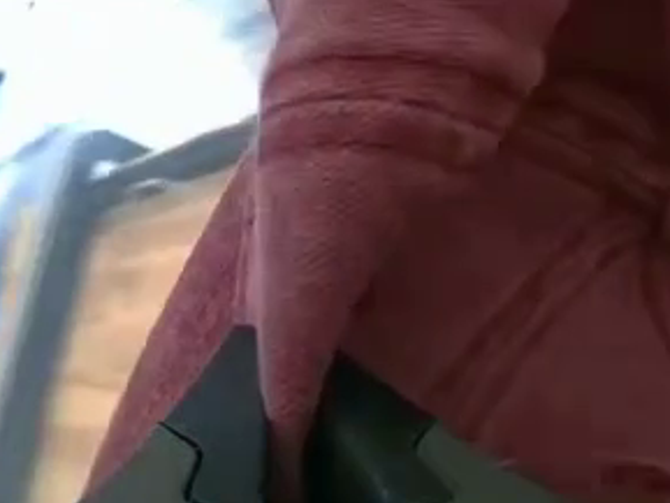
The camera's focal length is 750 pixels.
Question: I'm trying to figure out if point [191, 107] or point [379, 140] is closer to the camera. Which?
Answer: point [379, 140]

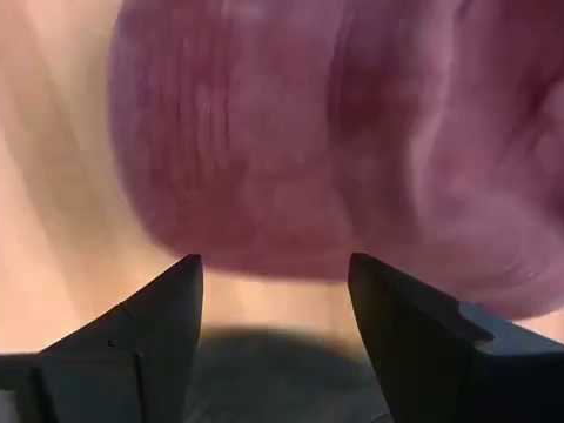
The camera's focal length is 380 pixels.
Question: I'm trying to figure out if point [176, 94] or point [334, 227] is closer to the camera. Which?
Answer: point [176, 94]

